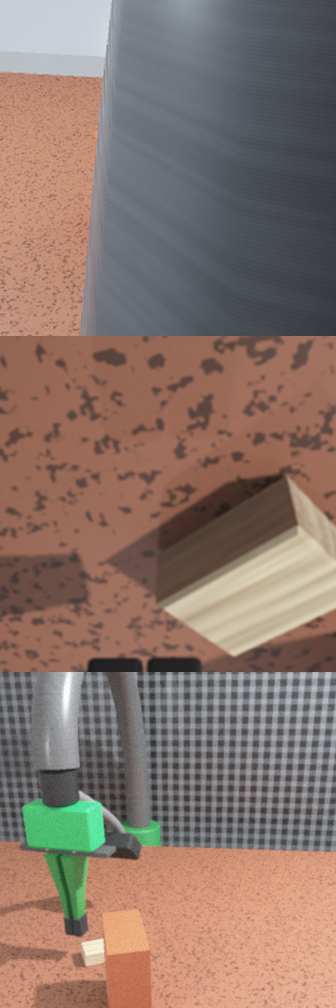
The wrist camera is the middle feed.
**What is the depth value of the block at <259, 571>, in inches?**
4.7 in

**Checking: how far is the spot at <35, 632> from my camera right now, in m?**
0.164 m

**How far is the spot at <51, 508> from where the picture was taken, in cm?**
13.0 cm

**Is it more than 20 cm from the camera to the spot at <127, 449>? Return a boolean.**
false

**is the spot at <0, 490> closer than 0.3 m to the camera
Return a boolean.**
true

